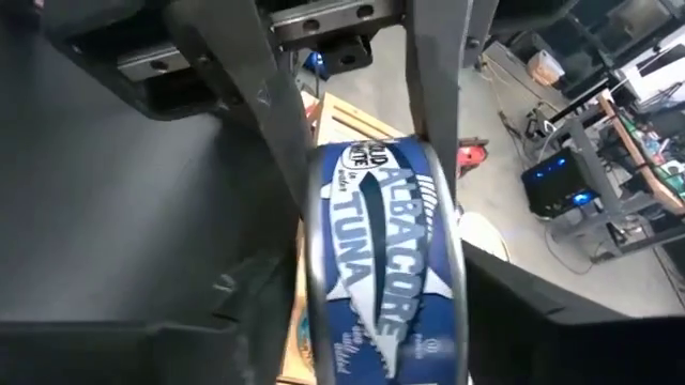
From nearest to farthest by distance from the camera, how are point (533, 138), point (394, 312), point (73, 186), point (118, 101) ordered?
point (394, 312) → point (73, 186) → point (118, 101) → point (533, 138)

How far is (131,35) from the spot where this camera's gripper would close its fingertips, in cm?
10.9

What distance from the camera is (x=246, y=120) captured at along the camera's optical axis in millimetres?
656

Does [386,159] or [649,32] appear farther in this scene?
[649,32]

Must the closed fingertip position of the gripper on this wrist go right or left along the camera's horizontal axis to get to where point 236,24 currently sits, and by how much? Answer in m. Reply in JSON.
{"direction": "left", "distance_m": 0.042}

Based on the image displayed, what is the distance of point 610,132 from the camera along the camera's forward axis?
326.2 centimetres

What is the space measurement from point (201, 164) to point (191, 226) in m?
0.112

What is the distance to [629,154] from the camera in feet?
9.191

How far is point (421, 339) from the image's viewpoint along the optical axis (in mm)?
79

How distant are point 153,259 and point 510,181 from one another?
314.4 centimetres

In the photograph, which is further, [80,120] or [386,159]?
[80,120]

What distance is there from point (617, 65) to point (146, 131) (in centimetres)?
521.1

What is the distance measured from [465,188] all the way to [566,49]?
11.530ft

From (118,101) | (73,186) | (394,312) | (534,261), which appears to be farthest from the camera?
(534,261)

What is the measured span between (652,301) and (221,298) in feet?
14.980

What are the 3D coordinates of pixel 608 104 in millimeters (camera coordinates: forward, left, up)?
(3273, -2545, 816)

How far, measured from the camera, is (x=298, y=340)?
31.9 cm

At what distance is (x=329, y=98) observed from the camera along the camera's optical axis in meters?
0.538

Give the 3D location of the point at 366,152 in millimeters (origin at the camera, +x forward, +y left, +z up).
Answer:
(93, -7, 10)

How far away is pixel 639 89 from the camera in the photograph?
359.6cm

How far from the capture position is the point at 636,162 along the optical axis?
2.666 m

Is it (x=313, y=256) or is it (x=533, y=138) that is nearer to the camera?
(x=313, y=256)

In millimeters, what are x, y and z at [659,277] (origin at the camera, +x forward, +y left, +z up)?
(3760, -3481, -952)

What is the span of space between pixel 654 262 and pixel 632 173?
1799 mm

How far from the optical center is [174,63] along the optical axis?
0.433 ft

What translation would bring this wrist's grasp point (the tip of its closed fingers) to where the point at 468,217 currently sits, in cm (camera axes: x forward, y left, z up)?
(30.9, -14.3, -1.4)

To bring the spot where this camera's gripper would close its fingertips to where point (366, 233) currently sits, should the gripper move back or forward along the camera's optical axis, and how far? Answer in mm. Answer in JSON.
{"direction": "back", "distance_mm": 26}
